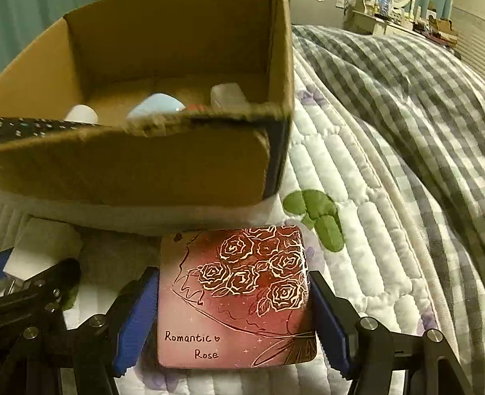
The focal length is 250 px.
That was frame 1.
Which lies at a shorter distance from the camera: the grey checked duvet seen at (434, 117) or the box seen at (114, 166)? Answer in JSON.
{"result": "box"}

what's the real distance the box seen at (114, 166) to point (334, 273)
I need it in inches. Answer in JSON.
{"result_in": 4.7}

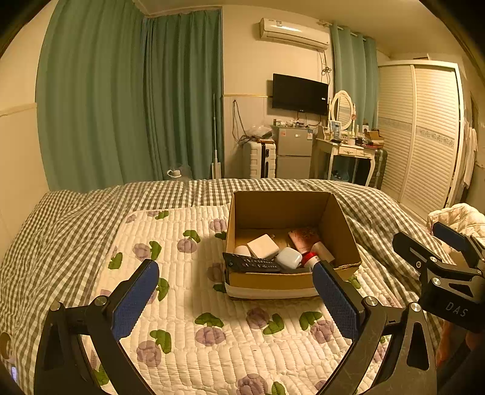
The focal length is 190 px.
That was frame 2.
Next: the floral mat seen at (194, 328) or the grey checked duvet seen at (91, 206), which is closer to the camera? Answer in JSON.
{"result": "floral mat"}

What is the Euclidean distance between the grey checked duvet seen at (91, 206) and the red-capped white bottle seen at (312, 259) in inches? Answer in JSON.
{"result_in": 25.0}

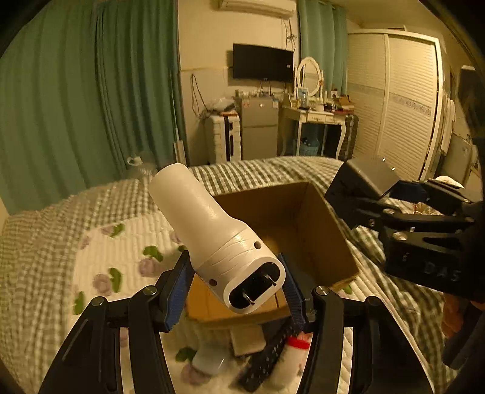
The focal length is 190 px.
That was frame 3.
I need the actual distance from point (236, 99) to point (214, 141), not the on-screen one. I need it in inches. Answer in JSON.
{"result_in": 19.4}

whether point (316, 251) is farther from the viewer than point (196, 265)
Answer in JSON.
{"result": true}

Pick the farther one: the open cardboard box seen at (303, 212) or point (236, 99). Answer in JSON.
{"result": "point (236, 99)"}

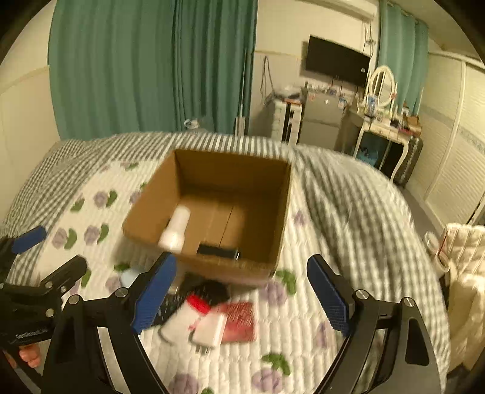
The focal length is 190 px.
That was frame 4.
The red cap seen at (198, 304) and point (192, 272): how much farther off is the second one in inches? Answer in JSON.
{"result_in": 1.8}

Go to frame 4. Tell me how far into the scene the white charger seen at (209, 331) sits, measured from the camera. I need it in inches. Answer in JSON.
{"result_in": 8.3}

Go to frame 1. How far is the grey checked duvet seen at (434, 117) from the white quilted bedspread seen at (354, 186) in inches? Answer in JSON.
{"result_in": 4.3}

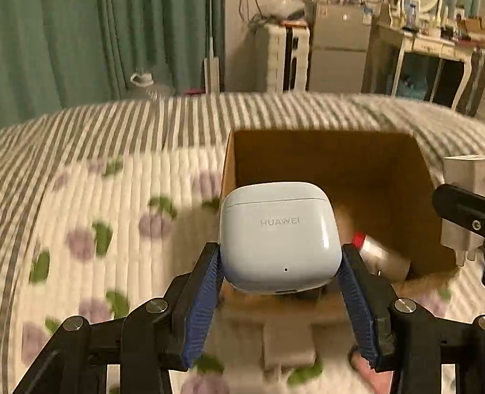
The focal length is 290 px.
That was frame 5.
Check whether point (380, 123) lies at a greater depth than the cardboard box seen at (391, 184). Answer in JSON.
{"result": true}

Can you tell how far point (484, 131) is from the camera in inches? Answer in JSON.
{"result_in": 14.4}

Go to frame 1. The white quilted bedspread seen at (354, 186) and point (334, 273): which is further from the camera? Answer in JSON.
{"result": "white quilted bedspread seen at (354, 186)"}

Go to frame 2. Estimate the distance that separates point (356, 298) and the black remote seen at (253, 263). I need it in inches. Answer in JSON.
{"result_in": 8.3}

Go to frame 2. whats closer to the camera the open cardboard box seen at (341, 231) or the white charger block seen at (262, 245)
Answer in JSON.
{"result": "open cardboard box"}

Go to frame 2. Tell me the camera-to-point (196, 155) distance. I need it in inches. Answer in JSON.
{"result_in": 85.6}

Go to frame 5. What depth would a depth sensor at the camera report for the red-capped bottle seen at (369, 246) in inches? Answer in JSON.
{"result_in": 11.9}

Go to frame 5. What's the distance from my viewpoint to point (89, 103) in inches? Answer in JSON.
{"result_in": 64.4}

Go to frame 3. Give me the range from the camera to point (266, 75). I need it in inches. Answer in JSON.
{"result_in": 67.1}

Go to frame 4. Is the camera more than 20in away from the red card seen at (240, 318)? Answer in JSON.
{"result": false}

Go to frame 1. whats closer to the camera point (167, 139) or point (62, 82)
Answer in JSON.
{"result": "point (167, 139)"}

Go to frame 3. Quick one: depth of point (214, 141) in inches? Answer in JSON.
{"result_in": 66.0}

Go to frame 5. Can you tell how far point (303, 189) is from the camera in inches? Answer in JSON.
{"result_in": 4.8}

